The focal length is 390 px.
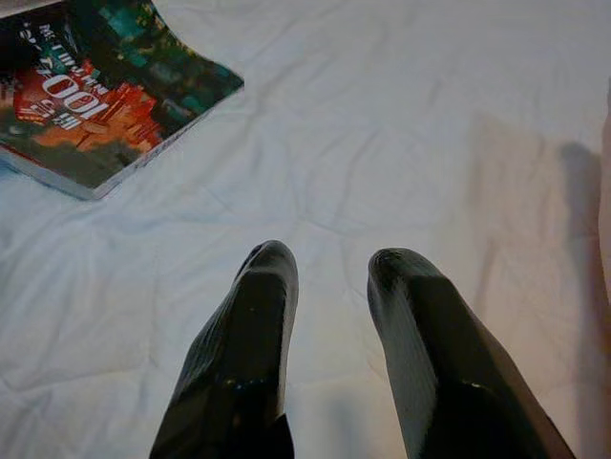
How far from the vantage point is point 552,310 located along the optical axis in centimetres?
23.5

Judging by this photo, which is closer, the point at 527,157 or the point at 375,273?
the point at 375,273

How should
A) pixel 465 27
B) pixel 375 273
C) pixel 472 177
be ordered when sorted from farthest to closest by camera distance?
pixel 465 27 > pixel 472 177 > pixel 375 273

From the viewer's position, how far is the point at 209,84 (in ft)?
1.140

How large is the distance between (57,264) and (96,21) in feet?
0.762

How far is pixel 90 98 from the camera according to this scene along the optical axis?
30.3 cm

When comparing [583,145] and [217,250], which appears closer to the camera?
[217,250]

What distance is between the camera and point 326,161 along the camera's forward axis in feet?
1.002

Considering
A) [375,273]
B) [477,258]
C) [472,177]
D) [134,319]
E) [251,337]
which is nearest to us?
[251,337]

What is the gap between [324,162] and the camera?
304mm

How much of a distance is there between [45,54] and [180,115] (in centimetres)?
11.6

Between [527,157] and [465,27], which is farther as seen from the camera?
[465,27]

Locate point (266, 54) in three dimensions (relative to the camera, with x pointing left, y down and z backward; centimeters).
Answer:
(3.8, -17.8, -40.3)

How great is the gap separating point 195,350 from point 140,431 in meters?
0.150

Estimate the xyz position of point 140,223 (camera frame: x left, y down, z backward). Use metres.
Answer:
(0.105, -0.001, -0.250)

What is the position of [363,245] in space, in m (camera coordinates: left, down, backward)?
(-0.040, 0.013, -0.256)

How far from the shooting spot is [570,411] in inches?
7.85

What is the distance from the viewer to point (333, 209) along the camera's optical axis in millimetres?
274

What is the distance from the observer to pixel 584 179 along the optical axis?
0.321 m

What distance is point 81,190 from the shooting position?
0.254 meters

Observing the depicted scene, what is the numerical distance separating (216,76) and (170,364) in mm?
265

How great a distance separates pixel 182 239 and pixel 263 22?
1.063 feet

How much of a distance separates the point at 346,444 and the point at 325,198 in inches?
6.21
